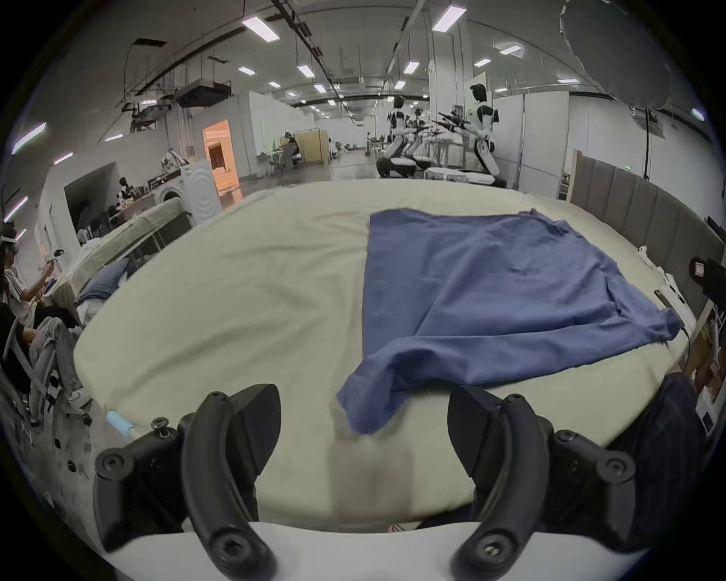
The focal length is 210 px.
farther one between the point at <321, 329> and the point at <470, 138>: The point at <470, 138>
the point at <183, 343> z-depth: 0.20 metres
greater camera distance (the point at <438, 429>, the point at <279, 267>): The point at <279, 267>
sensor-to-point at <253, 175> distance: 5.86 metres
